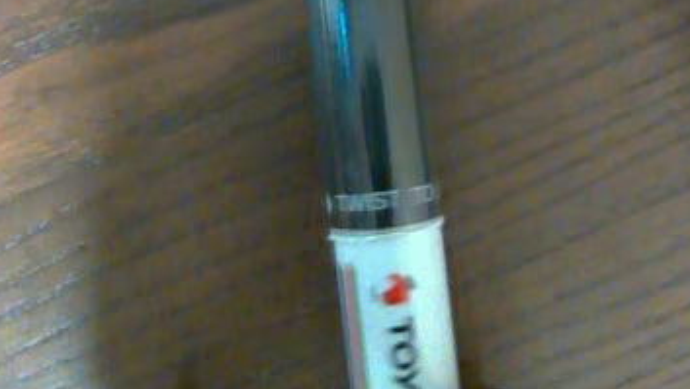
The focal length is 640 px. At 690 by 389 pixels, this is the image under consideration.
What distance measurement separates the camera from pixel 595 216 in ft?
0.320

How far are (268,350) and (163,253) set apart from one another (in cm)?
2.2

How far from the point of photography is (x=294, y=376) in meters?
0.098

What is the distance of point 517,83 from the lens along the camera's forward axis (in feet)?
0.313

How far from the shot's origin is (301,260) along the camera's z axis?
0.316ft

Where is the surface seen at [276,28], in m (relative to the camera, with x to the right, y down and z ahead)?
(-0.010, -0.024, 0.094)

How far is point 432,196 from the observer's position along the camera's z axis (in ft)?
0.282

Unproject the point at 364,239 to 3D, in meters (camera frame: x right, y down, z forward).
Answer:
(0.003, 0.006, 0.084)

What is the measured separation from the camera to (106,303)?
96 mm

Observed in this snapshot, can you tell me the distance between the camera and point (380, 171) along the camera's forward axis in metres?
0.083

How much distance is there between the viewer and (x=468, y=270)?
0.097m

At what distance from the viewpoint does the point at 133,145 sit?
9.4cm

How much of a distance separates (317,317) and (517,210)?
35mm

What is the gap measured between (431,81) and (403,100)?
13 mm

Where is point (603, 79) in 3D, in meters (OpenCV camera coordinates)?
(0.038, -0.017, 0.096)

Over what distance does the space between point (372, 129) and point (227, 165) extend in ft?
0.081

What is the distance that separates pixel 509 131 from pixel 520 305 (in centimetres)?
2.7
